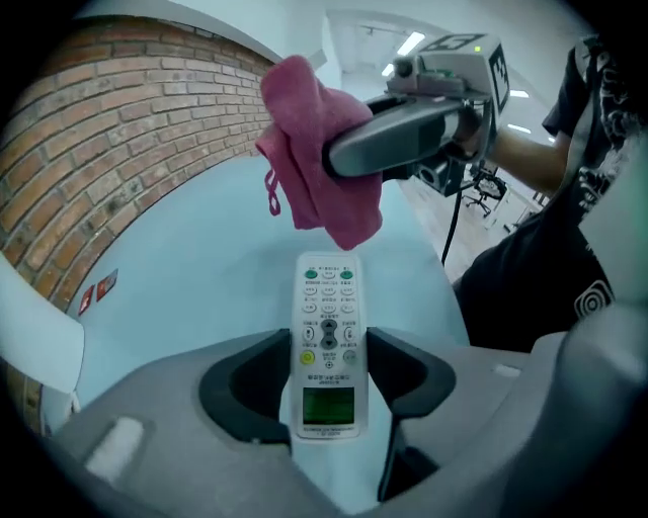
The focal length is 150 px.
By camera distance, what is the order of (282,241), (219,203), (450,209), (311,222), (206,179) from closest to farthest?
(311,222), (282,241), (219,203), (206,179), (450,209)

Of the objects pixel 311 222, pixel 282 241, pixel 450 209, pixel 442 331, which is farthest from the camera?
pixel 450 209

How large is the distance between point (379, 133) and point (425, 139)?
33 millimetres

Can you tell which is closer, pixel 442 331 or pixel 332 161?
pixel 332 161

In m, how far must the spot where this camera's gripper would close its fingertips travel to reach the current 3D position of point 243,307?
0.113

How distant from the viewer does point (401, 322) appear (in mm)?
152

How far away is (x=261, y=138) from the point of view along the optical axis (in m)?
0.075

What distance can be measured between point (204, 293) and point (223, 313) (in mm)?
44

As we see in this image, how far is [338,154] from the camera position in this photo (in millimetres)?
75

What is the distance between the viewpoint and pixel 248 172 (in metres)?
0.472

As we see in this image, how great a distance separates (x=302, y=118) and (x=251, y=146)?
43.45 inches

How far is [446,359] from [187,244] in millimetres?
348

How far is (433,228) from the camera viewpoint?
185.2 centimetres

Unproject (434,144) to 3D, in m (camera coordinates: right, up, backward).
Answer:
(0.068, 0.070, -0.072)

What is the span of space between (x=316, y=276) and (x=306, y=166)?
0.068 metres

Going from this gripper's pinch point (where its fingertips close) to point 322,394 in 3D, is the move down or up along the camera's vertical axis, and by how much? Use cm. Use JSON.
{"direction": "down", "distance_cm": 2.6}

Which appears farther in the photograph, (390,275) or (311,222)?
(390,275)

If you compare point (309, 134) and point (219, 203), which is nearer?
point (309, 134)

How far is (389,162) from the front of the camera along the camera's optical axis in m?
0.080

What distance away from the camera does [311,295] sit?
0.094m

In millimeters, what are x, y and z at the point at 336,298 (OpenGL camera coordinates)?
(6, -28, -94)

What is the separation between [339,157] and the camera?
0.076 meters

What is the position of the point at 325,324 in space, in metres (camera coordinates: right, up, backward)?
(-0.001, -0.042, -0.087)

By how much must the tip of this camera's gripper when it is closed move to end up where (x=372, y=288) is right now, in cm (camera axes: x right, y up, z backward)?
(4.7, 1.0, -7.1)

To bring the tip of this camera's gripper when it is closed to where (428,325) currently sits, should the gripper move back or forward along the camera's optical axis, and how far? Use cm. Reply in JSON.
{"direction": "forward", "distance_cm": 3.9}

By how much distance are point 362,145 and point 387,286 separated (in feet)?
0.528

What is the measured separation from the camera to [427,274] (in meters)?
0.198
